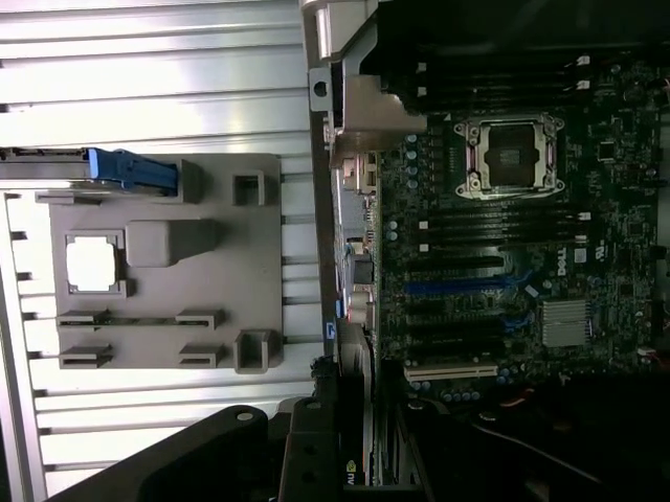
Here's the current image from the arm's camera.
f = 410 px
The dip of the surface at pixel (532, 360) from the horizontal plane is 1°.
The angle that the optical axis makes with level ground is 85°.
